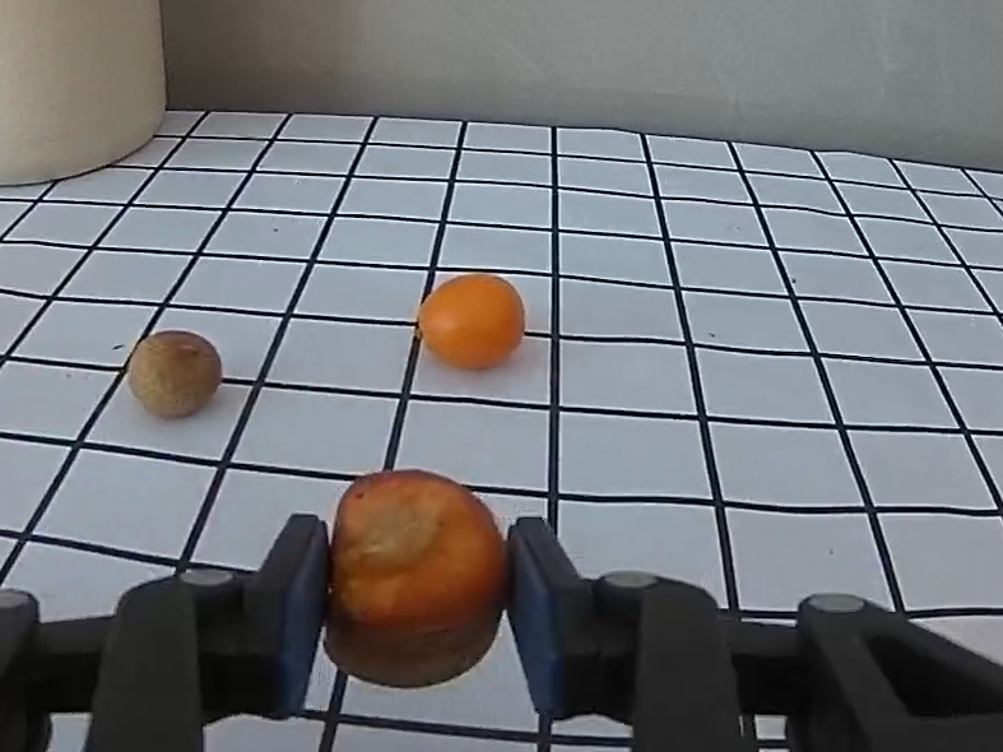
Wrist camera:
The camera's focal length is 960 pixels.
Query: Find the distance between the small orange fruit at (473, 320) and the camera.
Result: Approximately 29.7 cm.
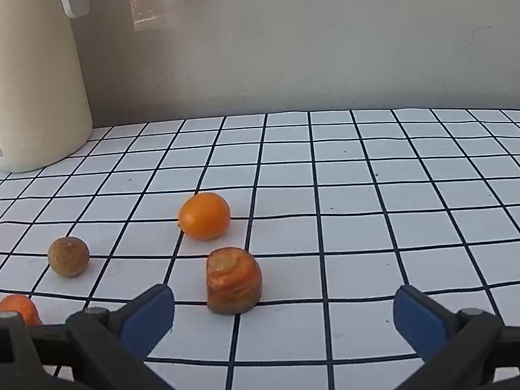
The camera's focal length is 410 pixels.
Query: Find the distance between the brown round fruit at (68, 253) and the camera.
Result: Approximately 22.7 cm.
